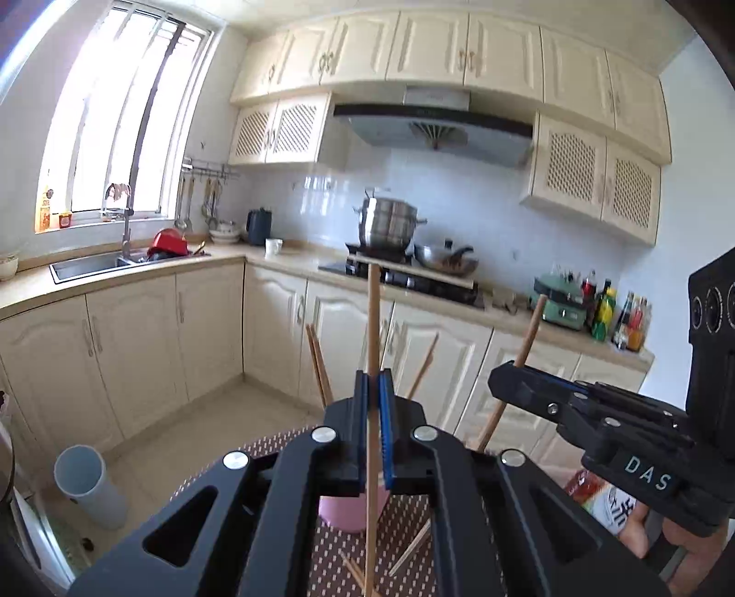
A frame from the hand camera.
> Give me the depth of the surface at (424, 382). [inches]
Roughly 46.2 in.
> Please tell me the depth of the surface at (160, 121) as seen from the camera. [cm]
Maybe 103.4 cm.
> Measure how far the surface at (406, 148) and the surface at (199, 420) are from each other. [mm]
That's roughly 1896 mm.
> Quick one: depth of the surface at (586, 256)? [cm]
Roughly 124.5 cm from the viewpoint.
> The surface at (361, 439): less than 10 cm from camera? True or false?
True
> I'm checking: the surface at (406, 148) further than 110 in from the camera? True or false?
False
